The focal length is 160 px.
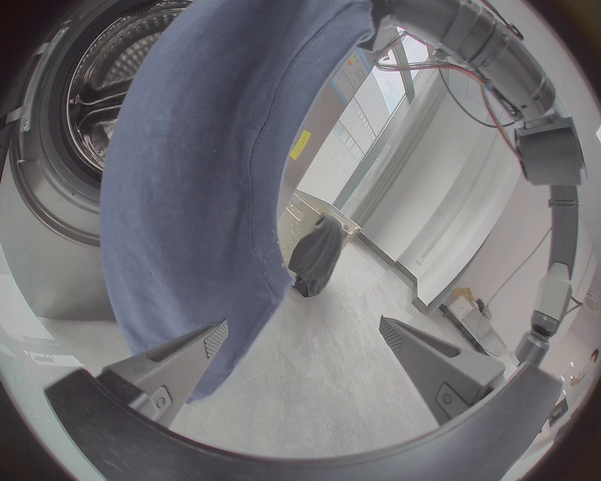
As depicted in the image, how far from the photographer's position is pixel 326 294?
0.815m

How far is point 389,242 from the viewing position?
6.660 feet

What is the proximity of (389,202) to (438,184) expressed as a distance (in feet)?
2.284

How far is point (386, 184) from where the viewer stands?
1841 mm

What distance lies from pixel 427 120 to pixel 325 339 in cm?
264.0

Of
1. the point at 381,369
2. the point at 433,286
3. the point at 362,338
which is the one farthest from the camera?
the point at 433,286

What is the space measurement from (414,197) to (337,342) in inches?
81.25

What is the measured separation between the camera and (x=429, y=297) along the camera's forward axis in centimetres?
122.9

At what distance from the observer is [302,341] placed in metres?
0.503

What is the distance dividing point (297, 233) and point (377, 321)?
2.400ft

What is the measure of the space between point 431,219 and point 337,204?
1.312 metres

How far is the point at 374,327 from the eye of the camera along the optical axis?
30.20 inches

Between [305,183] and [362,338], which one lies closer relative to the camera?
[362,338]

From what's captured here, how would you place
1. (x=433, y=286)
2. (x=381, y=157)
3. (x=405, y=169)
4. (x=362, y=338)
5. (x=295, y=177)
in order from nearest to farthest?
(x=295, y=177), (x=362, y=338), (x=433, y=286), (x=381, y=157), (x=405, y=169)

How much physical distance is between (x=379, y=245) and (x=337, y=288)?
4.942 feet

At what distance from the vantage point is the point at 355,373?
0.471 meters

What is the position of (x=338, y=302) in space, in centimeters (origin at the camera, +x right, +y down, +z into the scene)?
(20.0, 32.5, 80.2)

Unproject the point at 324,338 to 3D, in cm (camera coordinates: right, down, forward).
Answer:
(9.2, 37.5, 55.5)

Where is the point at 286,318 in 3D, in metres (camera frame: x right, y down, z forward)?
(-0.050, 0.283, 0.553)

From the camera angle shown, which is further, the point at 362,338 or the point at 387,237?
the point at 387,237

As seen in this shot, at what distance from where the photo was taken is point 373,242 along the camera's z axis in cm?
216.5

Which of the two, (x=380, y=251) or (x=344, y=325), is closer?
(x=344, y=325)

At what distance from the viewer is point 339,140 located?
1355mm
